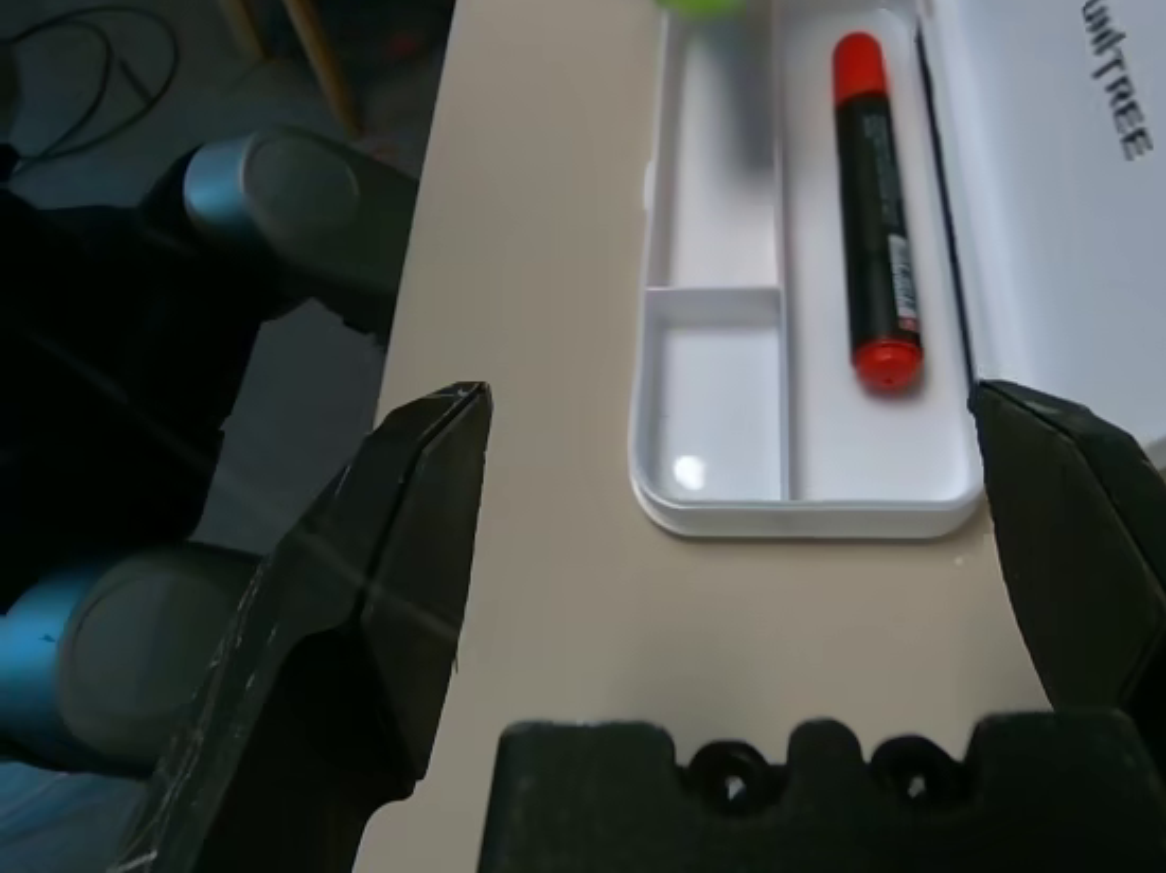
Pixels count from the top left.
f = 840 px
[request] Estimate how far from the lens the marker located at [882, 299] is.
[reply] It's about 212 mm away.
